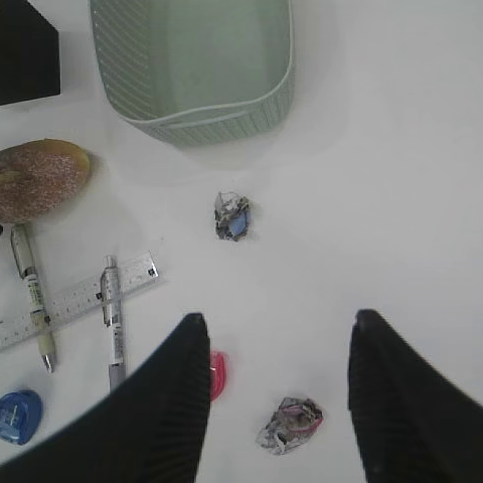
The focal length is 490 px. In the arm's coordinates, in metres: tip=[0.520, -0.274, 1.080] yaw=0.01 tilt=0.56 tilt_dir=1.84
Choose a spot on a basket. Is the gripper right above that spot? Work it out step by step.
Basket: pixel (196, 72)
Where the gripper would land: (325, 291)
Gap right in the picture ≈ -0.121 m
Gap up in the picture ≈ 0.207 m
Picture right, in the arm's axes = (cos(yaw), sin(yaw)) = (cos(0.01), sin(0.01)) = (1.000, 0.010)
Picture up, in the arm's axes = (-sin(yaw), cos(yaw)) = (-0.010, 1.000)
Move = gap right · picture right + gap up · picture up = -0.121 · (1.000, 0.010) + 0.207 · (-0.010, 1.000) = (-0.123, 0.206) m
Goal = tip + move = (0.520, -0.274) + (-0.123, 0.206) = (0.397, -0.068) m
Length of the move = √((-0.123)² + 0.206²) = 0.240 m
Lined up (within 0.02 m)? 0.240 ≥ 0.02, so no
